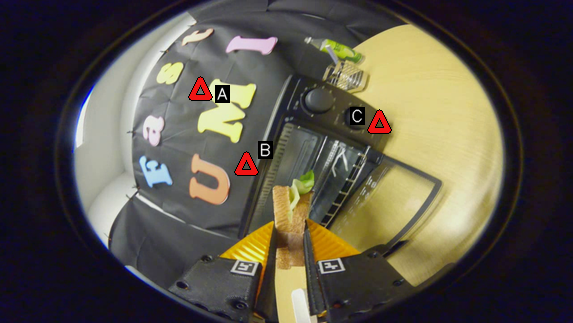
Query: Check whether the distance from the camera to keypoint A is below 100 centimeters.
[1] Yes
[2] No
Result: [1] Yes
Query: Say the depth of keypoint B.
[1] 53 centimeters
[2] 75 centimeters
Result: [2] 75 centimeters
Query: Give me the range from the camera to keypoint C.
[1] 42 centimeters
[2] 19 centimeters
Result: [2] 19 centimeters
